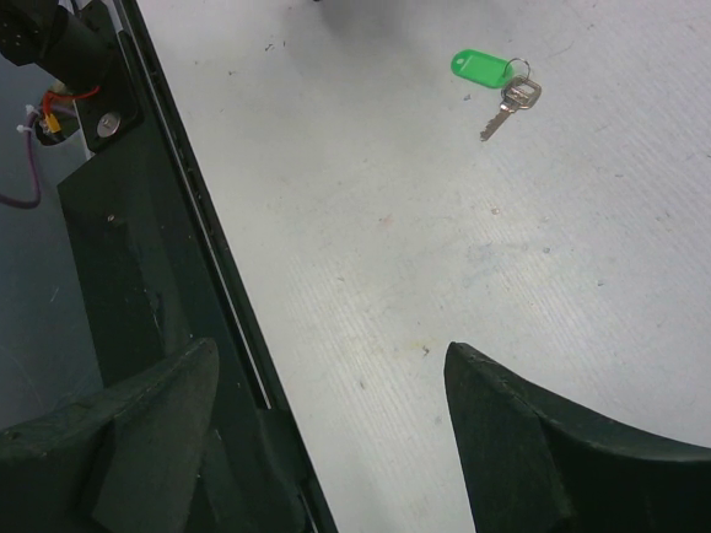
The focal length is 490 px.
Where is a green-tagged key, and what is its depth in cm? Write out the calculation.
Pixel: (488, 70)
Edge pixels: (453, 60), (511, 78)
Span in the image = √((511 − 453)² + (78 − 60)²) = 61 px
True span ≈ 4.7 cm
Distance = focal length × true span / span in the image = 490 × 4.7 / 61 = 37.8 cm
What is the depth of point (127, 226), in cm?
45.6
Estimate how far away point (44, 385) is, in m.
0.450
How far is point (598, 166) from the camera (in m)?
0.311
